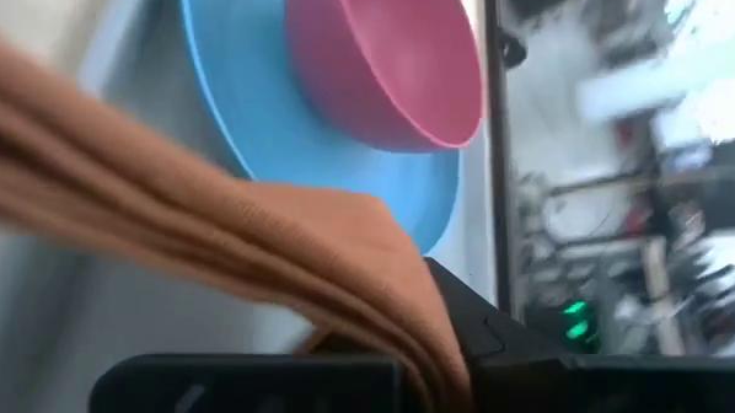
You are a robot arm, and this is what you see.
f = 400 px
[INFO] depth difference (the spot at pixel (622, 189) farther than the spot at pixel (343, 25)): 2842 millimeters.
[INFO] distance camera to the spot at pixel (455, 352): 64 millimeters.
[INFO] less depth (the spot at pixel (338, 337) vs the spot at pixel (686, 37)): The spot at pixel (338, 337).
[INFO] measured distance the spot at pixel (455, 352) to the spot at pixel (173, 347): 144 millimeters.
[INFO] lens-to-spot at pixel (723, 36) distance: 3037 millimeters.
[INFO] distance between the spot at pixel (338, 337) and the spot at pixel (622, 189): 3542 millimeters.
